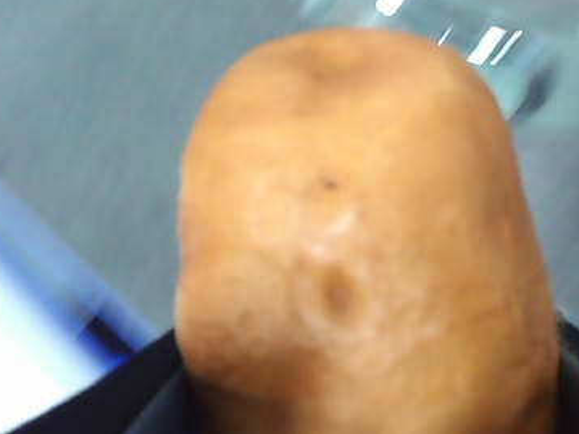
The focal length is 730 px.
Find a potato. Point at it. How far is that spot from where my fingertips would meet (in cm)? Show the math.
Where the fingertips would meet: at (394, 357), depth ≈ 12.3 cm
Potato: at (366, 334), depth ≈ 8.4 cm
Ahead = object depth - fingertip depth = 8.4 - 12.3 = -3.9 cm
Right of the fingertips ≈ -0.3 cm
Down from the fingertips ≈ -1.2 cm
Straight-line distance = √(ahead² + right² + down²) = √((-3.9)² + (-0.3)² + (-1.2)²) = 4.1 cm
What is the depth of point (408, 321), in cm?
8.4
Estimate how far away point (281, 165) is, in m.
0.088
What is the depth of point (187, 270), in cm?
9.5
